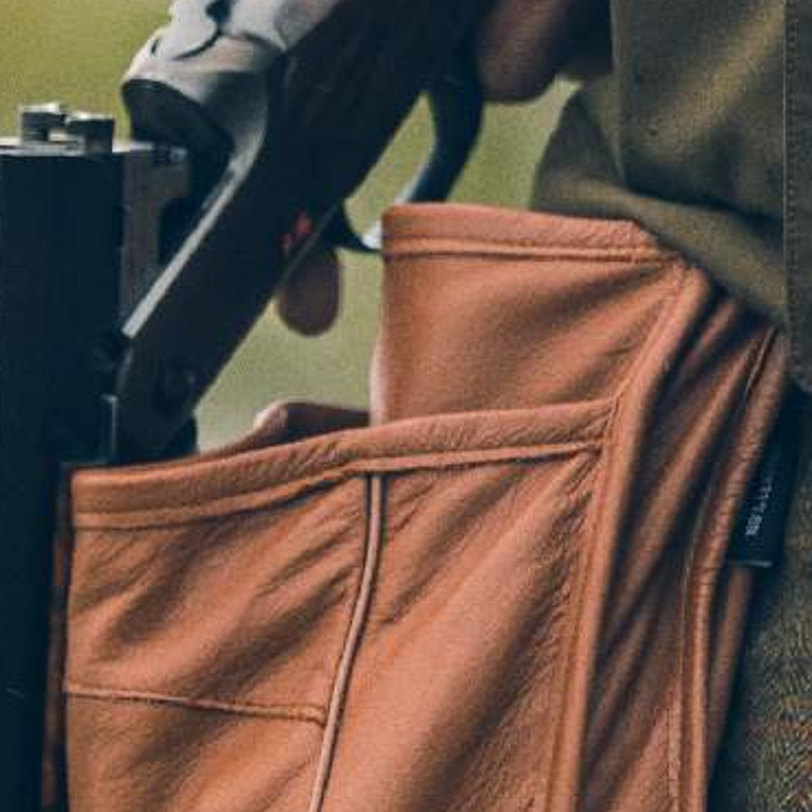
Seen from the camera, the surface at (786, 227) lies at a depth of 1.4 m.
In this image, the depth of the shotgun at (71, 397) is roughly 1.5 m.
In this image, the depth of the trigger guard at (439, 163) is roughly 1.6 m.
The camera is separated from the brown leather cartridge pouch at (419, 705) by 1.4 m.
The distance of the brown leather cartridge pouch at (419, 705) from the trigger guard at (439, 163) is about 0.2 m.
